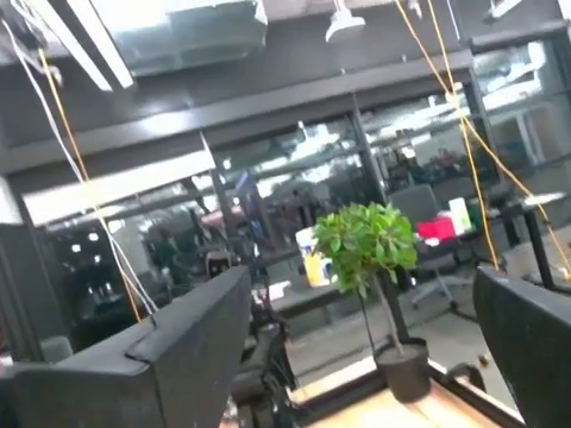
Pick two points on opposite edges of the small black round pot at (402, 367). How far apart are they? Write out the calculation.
Actual span ≈ 8.8 cm
Edges: (386, 377), (427, 365)
Span in the image = √((427 − 386)² + (377 − 365)²) = 43 px
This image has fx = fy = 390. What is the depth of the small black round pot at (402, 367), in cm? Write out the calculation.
Distance = focal length × actual span / span in the image = 390 × 8.8 / 43 = 79.8 cm
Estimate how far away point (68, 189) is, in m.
3.212
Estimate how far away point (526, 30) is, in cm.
432.6
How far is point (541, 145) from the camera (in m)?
4.583
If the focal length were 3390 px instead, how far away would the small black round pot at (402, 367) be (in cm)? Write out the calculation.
Distance = focal length × actual span / span in the image = 3390 × 8.8 / 43 = 693.8 cm
